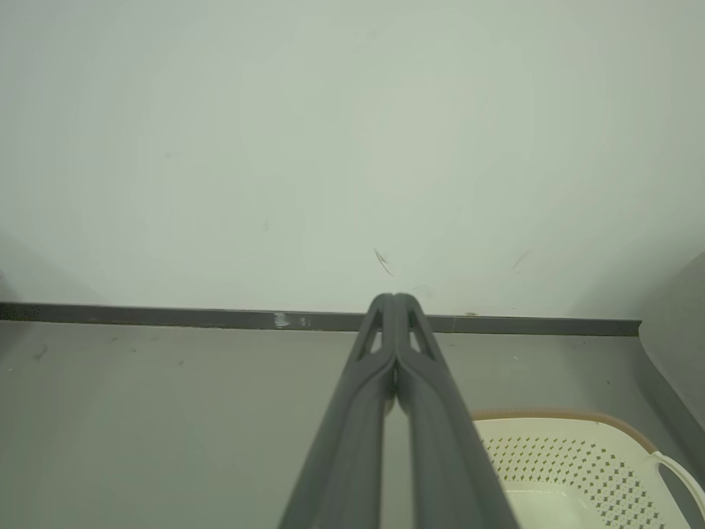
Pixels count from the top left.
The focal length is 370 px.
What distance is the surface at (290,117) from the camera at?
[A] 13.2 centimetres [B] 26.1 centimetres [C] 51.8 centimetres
C
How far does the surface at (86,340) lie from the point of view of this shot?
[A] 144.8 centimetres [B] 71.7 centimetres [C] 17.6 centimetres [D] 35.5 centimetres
B
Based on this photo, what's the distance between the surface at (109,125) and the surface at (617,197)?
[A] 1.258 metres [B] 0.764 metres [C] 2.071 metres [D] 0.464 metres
B
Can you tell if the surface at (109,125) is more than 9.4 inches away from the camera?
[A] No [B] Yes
B
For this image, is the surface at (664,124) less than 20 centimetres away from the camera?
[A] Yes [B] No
B
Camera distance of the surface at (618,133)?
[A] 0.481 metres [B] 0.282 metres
A
